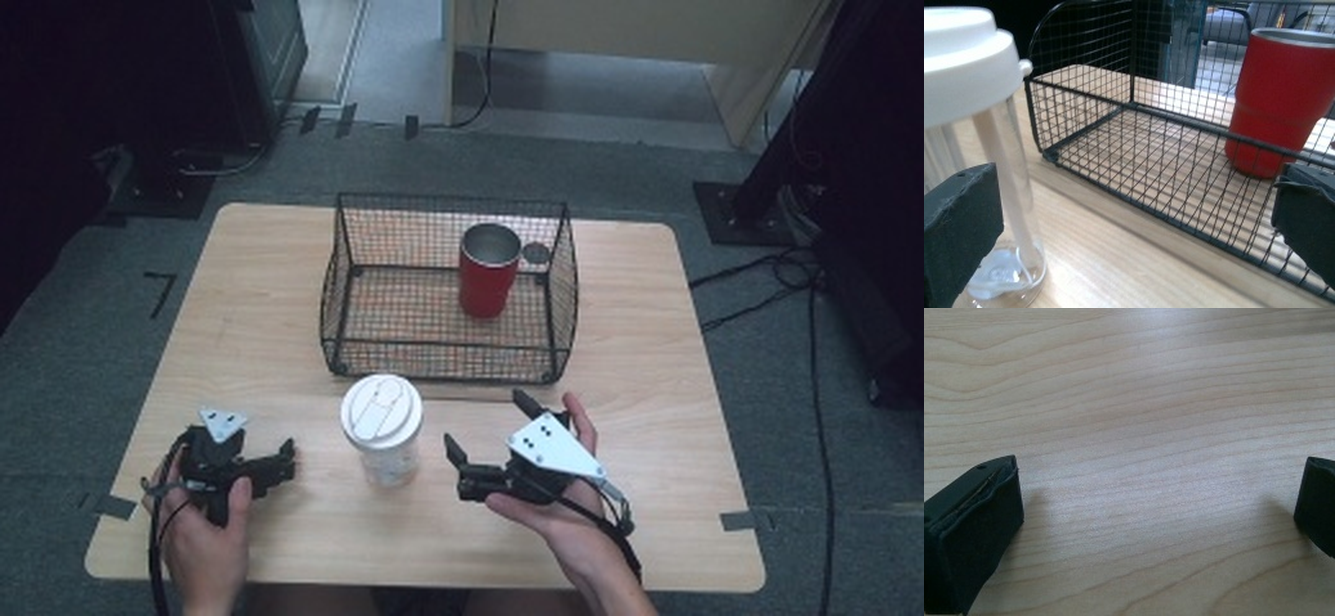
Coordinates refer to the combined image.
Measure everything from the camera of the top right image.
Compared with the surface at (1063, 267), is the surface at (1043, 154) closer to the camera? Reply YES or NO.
NO.

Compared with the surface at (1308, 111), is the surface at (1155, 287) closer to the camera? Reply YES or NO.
YES.

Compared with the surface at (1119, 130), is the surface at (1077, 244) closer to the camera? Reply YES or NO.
YES.

